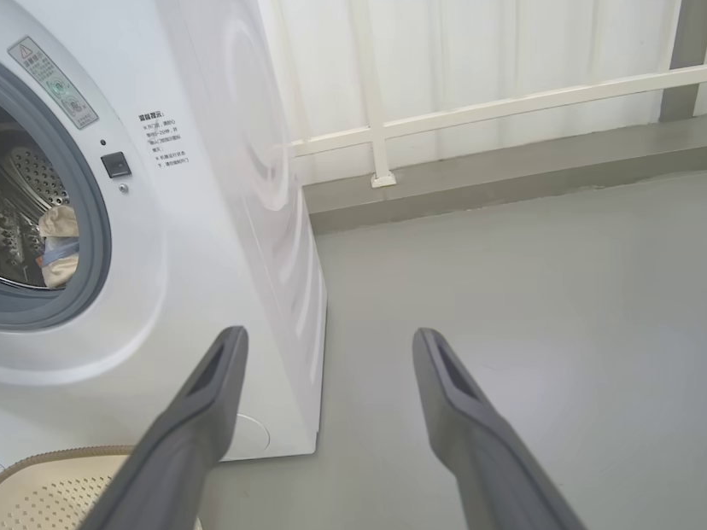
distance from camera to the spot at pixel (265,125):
534 millimeters
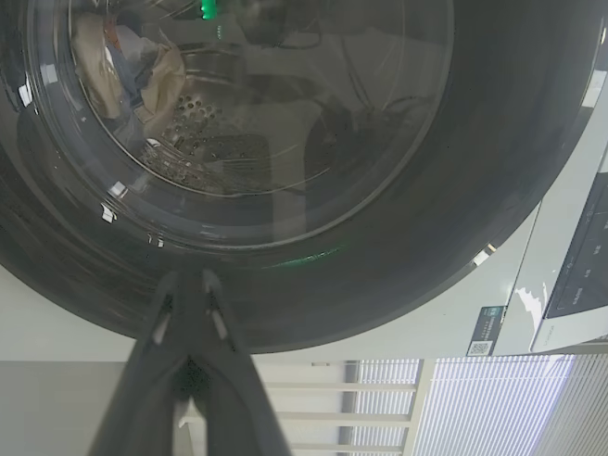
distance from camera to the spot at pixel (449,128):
322 millimeters
